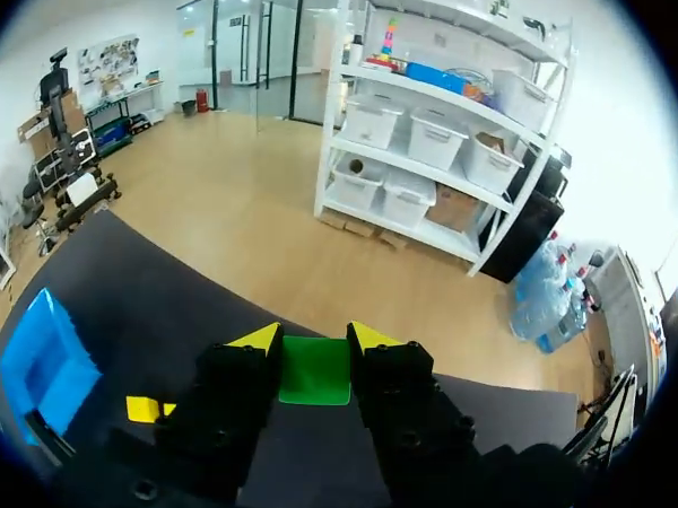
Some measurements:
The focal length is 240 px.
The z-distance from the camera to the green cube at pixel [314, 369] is 0.10m.
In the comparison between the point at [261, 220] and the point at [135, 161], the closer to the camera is the point at [261, 220].
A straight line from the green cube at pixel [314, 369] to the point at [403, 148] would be 1.27m long.
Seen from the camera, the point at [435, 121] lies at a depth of 0.97m.
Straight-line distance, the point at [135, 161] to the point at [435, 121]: 2.85m.
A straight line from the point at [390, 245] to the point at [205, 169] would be 1.66m long.
